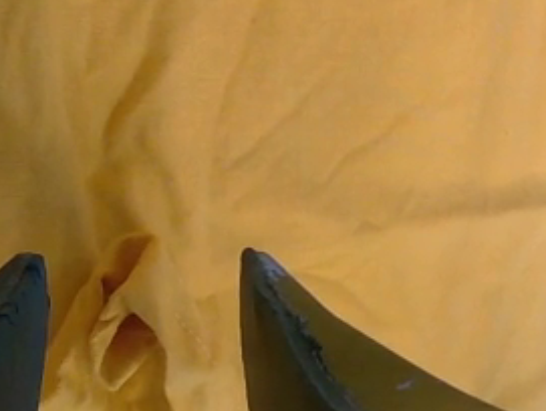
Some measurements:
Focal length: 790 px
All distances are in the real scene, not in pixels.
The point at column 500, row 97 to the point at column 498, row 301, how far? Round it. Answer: 8 cm
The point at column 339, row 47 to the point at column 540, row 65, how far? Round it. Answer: 9 cm
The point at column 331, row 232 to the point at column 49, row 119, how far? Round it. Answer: 10 cm
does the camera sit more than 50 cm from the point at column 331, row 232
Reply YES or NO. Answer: NO
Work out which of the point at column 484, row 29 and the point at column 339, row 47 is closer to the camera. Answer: the point at column 339, row 47
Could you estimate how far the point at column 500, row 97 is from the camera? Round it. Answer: 26 cm
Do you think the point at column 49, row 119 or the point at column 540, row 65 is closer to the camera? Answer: the point at column 49, row 119
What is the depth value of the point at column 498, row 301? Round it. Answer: 30 cm
